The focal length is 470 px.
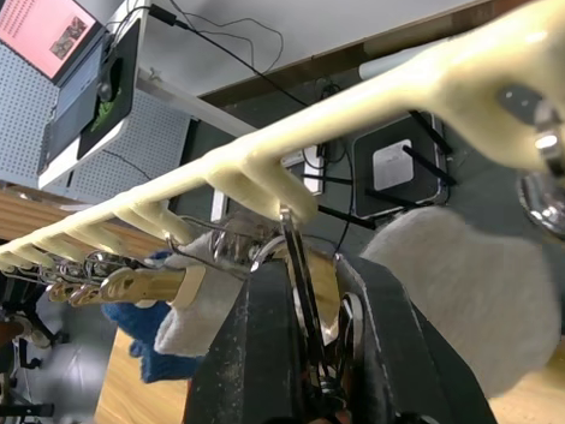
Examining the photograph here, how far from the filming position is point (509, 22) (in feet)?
0.205

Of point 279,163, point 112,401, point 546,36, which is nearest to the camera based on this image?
point 546,36

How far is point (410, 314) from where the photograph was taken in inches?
2.91

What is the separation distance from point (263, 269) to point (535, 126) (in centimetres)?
5.0

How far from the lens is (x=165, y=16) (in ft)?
3.308

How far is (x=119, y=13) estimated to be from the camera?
1.134m

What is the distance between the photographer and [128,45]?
1024 mm

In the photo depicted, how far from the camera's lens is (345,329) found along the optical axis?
80 millimetres

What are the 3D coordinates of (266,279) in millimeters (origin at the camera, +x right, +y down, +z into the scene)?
(-3, 12, 83)

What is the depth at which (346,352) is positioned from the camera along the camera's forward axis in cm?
7.7

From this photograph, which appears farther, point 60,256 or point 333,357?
point 60,256

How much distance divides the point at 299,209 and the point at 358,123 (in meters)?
0.024

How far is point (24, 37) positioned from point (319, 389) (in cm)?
144.0

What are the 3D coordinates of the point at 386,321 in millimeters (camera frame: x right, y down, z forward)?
(16, 17, 71)

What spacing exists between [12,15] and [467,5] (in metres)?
1.131

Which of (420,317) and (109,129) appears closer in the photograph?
(420,317)

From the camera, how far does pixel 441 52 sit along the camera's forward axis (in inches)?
2.80

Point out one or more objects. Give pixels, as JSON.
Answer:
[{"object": "metal clip", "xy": [302, 298]}]
